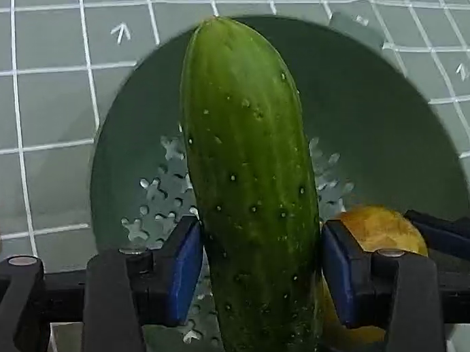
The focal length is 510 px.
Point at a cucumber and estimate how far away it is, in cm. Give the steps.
Position in the image: (251, 172)
Opposite edges: (196, 204), (314, 184)
Span in the image = √((314 - 196)² + (204 - 184)²) = 120 px
Real span ≈ 3.2 cm
Depth = focal length × real span / span in the image = 510 × 3.2 / 120 = 13.6 cm
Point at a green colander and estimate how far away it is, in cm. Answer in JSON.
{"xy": [379, 148], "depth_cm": 29.9}
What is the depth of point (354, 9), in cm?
40.2
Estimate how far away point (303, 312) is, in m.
0.14
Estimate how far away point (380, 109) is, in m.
0.29
